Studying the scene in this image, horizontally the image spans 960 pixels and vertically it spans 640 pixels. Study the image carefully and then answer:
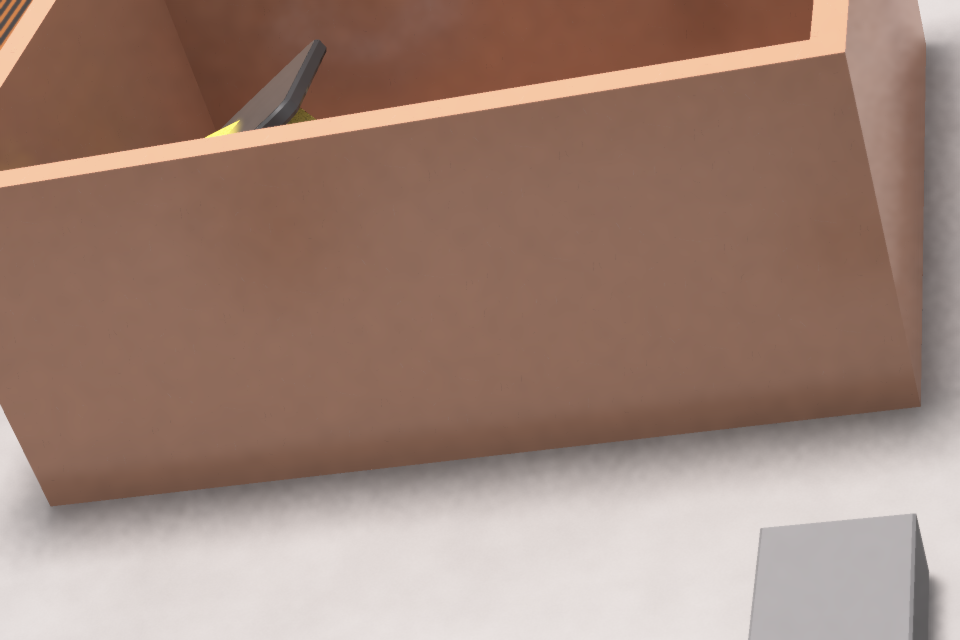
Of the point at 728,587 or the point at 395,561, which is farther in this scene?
the point at 395,561

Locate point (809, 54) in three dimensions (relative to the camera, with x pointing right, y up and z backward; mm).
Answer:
(123, 99, -860)

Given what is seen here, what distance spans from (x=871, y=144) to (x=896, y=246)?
5.7 cm

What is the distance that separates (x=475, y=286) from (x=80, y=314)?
0.176 meters

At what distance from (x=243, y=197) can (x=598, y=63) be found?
1.056 feet

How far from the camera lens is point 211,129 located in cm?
126.5

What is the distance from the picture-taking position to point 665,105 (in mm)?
881

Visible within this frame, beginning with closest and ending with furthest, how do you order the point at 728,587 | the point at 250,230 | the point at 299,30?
the point at 728,587, the point at 250,230, the point at 299,30

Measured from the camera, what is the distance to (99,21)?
114.5 cm

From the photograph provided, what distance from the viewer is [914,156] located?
1.053 meters

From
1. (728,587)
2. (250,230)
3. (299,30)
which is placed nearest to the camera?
(728,587)

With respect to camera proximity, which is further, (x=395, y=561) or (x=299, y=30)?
(x=299, y=30)

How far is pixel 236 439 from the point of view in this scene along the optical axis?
101.8cm

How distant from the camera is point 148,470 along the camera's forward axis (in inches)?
40.87

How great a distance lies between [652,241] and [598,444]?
109mm

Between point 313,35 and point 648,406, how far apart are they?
354 millimetres

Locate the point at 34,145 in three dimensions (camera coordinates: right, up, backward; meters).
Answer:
(-0.206, 0.081, -1.062)

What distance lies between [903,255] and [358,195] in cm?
22.8

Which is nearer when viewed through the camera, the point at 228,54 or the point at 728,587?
the point at 728,587

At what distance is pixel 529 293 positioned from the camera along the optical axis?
944 millimetres

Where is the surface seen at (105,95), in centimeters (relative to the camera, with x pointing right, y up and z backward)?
(-18.6, 11.1, -114.1)

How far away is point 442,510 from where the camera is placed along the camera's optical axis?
3.210ft

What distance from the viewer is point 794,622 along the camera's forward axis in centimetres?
81.7
